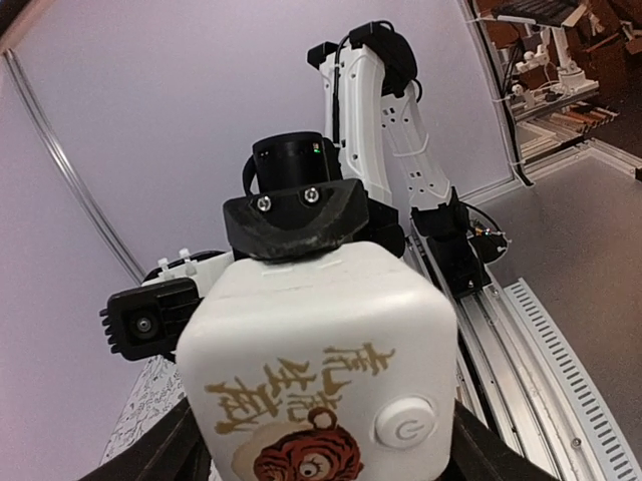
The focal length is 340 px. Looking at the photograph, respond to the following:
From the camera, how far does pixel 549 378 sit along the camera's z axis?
0.329m

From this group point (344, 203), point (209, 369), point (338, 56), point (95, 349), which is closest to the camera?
point (209, 369)

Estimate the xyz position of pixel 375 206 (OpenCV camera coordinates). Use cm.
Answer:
(5.1, -2.5, 29.9)

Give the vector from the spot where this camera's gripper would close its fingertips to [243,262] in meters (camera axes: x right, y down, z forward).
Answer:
(-0.024, -0.044, 0.014)

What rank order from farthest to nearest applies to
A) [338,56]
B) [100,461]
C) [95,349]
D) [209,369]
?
1. [95,349]
2. [100,461]
3. [338,56]
4. [209,369]

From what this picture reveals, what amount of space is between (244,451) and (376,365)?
35mm

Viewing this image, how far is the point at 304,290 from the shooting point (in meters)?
0.070

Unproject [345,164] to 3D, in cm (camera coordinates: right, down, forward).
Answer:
(2.6, -6.7, 31.9)

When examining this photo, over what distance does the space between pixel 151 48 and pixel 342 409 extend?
0.815 metres

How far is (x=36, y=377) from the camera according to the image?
483mm

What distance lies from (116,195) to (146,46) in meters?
0.390

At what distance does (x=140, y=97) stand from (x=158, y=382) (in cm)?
66.3

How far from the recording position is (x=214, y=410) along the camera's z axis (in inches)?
2.39

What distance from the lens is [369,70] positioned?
0.338m

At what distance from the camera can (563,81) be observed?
0.937m

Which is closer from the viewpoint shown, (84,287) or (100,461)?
(100,461)

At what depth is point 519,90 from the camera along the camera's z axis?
96.6 cm

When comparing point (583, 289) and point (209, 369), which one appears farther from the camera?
point (583, 289)

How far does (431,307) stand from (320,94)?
2.257ft

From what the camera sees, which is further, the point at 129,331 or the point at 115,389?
the point at 115,389

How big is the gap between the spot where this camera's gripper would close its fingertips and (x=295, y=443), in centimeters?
3.2

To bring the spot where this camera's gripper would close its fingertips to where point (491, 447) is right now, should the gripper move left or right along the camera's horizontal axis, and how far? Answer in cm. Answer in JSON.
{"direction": "right", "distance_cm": 3.8}

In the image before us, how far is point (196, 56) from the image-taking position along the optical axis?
63.7 centimetres

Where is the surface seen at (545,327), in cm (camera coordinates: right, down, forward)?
(31.4, 12.8, 39.1)

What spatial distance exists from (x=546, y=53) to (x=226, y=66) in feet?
3.595

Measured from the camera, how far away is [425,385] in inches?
2.43

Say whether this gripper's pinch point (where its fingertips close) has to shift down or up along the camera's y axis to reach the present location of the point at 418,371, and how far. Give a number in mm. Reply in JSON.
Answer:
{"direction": "up", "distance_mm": 26}
